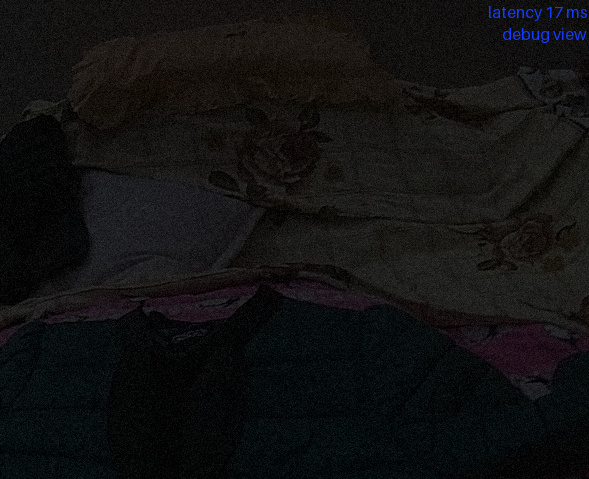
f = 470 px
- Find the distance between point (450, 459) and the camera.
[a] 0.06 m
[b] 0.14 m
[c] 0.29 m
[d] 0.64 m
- c
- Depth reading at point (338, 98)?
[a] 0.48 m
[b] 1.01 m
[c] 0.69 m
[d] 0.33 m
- b
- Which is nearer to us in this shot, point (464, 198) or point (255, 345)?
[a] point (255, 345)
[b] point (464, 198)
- a
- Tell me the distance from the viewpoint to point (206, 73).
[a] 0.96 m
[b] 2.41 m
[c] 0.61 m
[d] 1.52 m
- a
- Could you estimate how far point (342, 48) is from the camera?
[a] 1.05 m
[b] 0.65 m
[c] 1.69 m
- a
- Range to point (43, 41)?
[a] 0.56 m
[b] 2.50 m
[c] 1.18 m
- c
